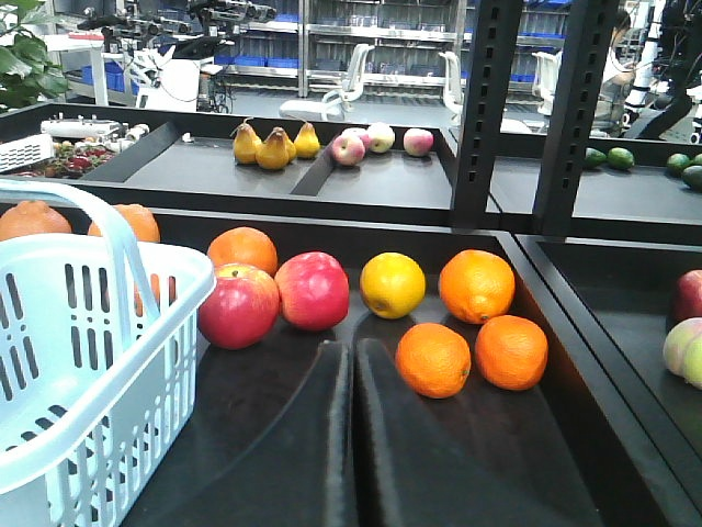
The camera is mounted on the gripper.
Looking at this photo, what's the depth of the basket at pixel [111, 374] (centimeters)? 30.5 centimeters.
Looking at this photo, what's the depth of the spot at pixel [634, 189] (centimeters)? 133.3 centimeters.
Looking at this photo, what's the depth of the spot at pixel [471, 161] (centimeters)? 79.0 centimeters.
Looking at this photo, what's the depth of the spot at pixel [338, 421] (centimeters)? 8.4 centimeters.
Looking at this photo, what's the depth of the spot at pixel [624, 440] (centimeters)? 42.3 centimeters.
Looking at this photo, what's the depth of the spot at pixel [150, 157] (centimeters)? 133.7 centimeters.
